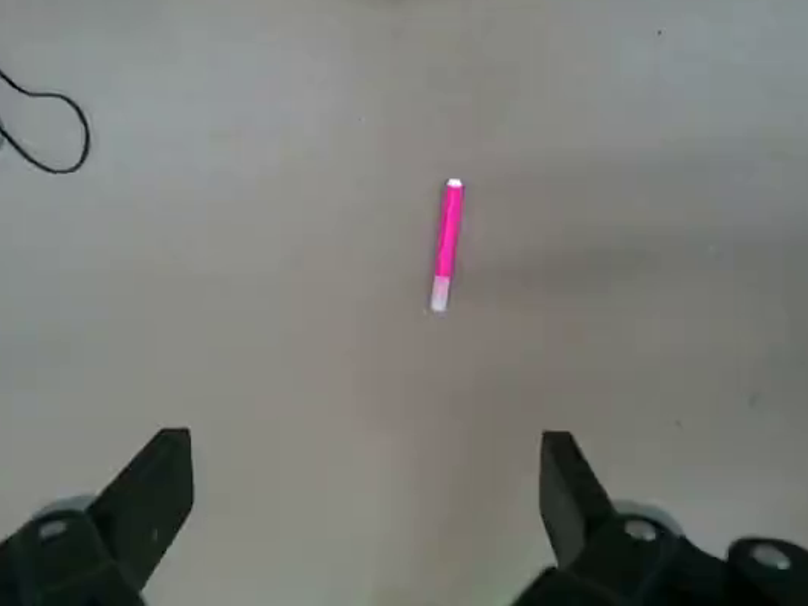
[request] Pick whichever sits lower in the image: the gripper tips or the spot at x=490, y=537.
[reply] the spot at x=490, y=537
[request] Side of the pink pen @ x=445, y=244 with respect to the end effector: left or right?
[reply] right
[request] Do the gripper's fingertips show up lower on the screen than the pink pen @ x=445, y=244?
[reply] yes
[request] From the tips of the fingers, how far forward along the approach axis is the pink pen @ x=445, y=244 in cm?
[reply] around 43.1 centimeters
